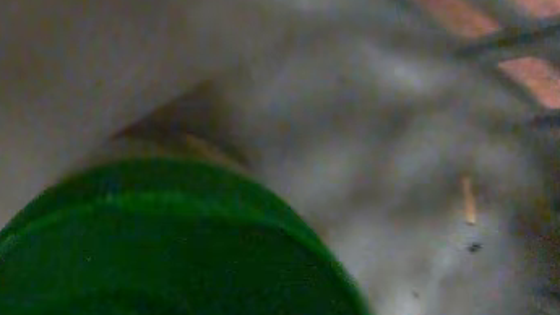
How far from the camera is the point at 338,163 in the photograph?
0.554 feet

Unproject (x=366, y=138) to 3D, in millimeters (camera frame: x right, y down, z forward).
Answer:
(26, -6, 170)

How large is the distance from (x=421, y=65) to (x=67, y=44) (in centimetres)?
10.5

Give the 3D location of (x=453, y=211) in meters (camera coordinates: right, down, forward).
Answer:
(0.053, 0.017, 0.176)

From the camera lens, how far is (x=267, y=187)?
0.534 feet

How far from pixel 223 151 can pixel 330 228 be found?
0.135ft

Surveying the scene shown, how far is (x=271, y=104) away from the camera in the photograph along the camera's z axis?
6.35 inches

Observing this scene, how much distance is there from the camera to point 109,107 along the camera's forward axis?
0.149 metres

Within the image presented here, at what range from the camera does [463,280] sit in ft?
0.577

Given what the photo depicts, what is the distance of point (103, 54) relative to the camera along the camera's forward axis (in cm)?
14.7

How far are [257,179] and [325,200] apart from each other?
0.076 feet

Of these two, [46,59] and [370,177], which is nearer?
[46,59]

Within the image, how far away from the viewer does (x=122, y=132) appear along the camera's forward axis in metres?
0.151

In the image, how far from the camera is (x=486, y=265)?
17.5 centimetres

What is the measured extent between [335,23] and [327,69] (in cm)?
1.4

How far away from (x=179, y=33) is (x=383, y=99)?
6.6 centimetres

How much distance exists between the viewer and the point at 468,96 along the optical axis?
16.9 cm

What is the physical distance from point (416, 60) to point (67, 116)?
0.106m

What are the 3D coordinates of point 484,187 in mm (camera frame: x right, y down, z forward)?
(61, 9, 174)

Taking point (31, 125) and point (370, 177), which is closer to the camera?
point (31, 125)
